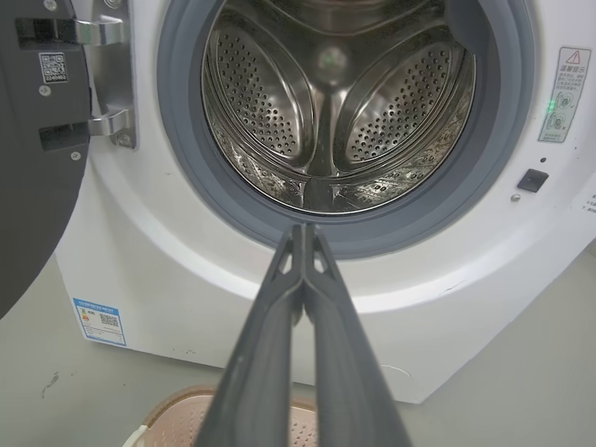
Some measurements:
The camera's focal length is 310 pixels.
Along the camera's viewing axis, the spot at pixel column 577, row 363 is 742mm out.
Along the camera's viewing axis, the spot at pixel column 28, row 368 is 498mm out.
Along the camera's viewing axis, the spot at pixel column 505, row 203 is 314mm out.
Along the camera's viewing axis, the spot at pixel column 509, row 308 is 380mm out.
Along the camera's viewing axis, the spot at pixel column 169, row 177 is 337mm out.
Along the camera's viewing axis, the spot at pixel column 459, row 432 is 558mm out.
